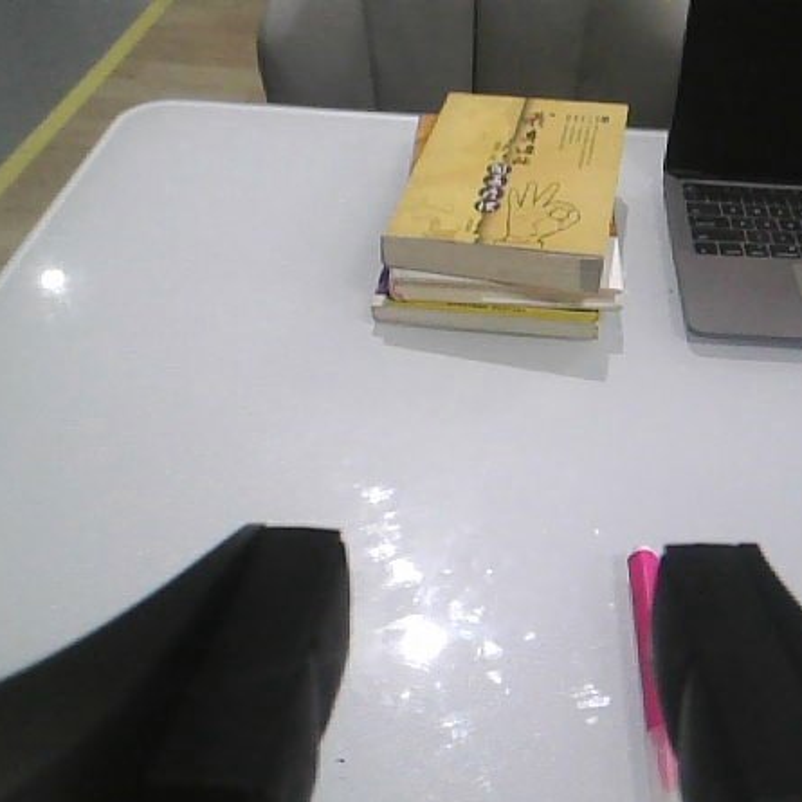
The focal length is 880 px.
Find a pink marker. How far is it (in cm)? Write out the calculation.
Position in the image: (642, 563)
Edge pixels: (642, 548), (663, 789)
Apparent size = sqrt((663 - 642)^2 + (789 - 548)^2) = 242 px
Actual size: about 11.4 cm
Depth = focal length * actual size / apparent size = 880 * 11.4 / 242 = 41.5 cm
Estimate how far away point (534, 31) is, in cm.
101.2
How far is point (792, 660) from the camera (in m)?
0.089
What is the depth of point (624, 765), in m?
0.394
